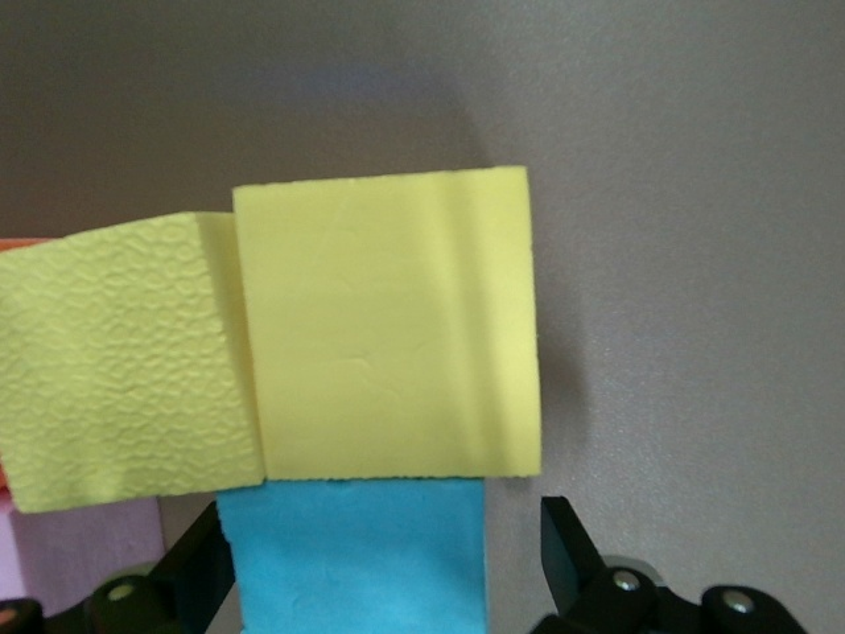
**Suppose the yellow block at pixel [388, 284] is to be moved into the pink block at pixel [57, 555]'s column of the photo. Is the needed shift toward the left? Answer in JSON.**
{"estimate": "yes"}

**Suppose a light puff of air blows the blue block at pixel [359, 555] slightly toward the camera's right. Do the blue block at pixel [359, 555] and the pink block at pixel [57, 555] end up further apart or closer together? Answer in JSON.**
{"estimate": "further apart"}

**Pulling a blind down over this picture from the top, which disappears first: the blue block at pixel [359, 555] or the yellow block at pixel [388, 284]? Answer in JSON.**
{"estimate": "the yellow block"}

